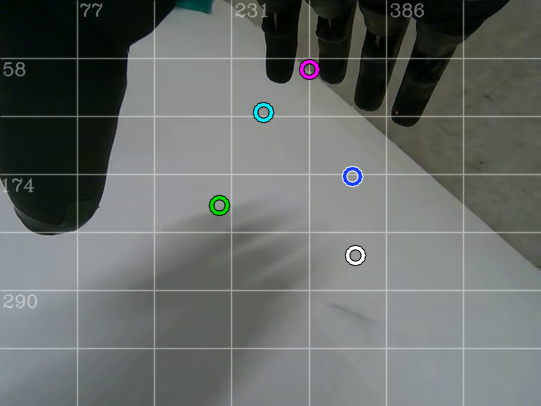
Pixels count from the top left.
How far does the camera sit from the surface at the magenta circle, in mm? 797
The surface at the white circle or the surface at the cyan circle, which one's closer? surface at the white circle
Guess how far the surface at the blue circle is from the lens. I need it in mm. 453
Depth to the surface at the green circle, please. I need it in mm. 276
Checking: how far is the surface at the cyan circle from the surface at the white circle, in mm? 235
